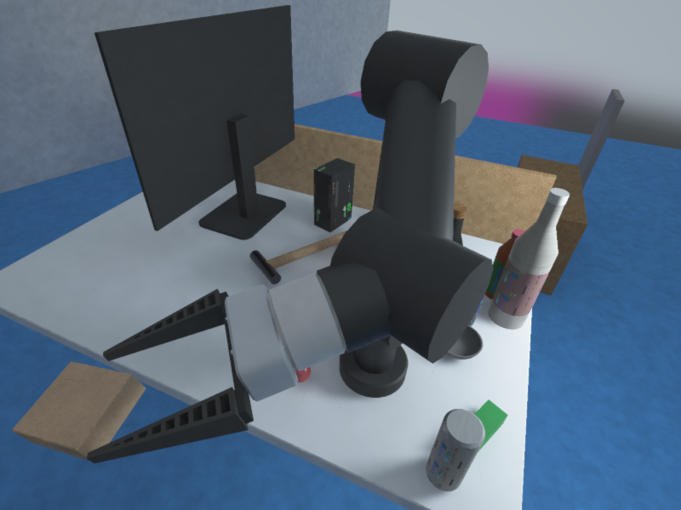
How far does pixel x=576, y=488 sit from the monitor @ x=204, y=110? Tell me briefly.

Just about 68.6 inches.

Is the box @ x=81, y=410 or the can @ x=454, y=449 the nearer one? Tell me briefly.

Closer: the box

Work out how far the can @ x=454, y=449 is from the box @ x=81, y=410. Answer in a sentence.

My estimate is 16.1 inches.

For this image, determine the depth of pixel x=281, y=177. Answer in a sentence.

The camera is 58.7 inches from pixel x=281, y=177.

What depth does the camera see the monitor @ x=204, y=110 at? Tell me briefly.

About 33.5 inches from the camera.

